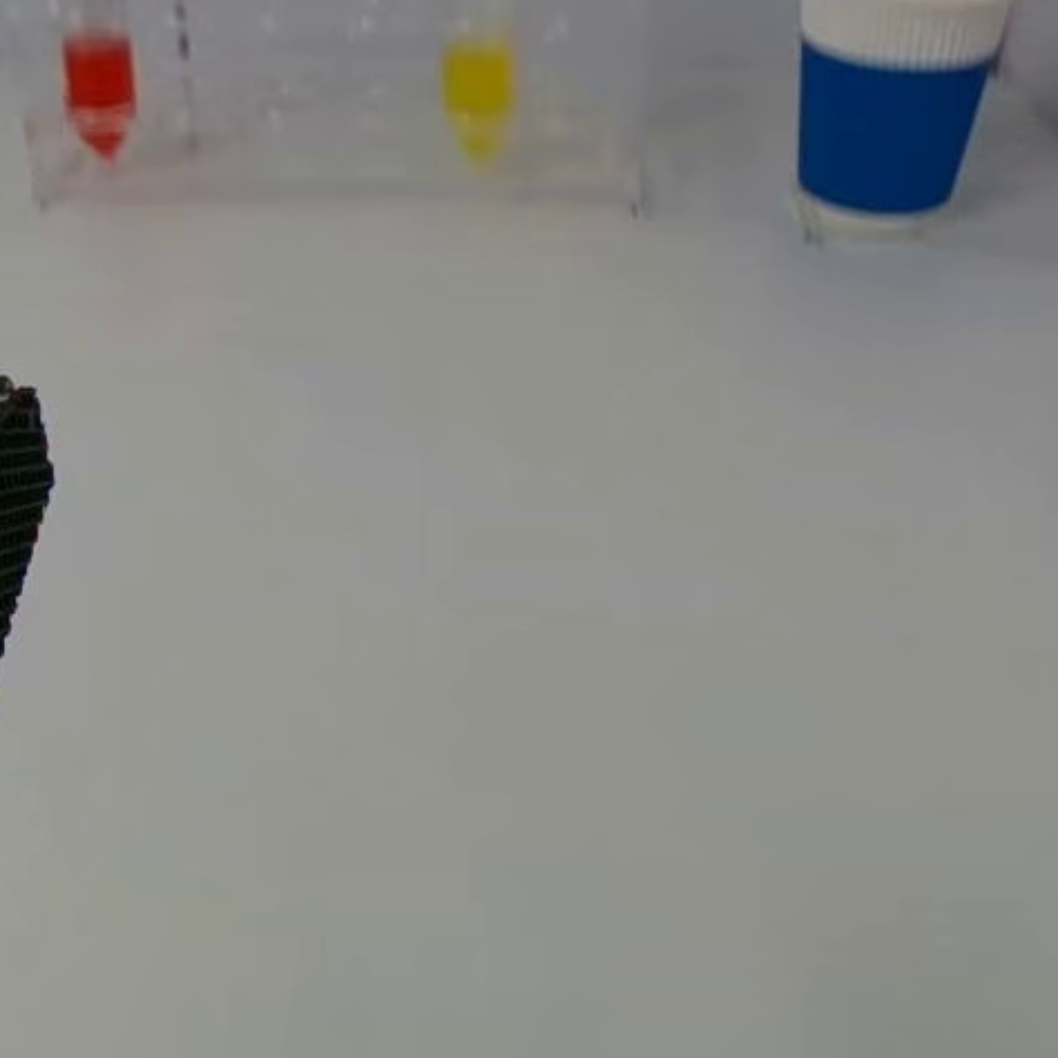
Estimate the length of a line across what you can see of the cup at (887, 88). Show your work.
Physical span: about 6.4 cm
Endpoints: (801, 86), (984, 91)
Apparent span = sqrt((984 - 801)^2 + (91 - 86)^2) = 183 px
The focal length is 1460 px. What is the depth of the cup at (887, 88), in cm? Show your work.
Distance = focal length * physical span / apparent span = 1460 * 6.4 / 183 = 51.1 cm
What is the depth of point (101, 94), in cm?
55.6
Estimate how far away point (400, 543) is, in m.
0.38
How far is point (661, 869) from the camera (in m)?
0.29
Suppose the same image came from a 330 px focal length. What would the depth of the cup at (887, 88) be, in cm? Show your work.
Distance = focal length * physical span / apparent span = 330 * 6.4 / 183 = 11.5 cm
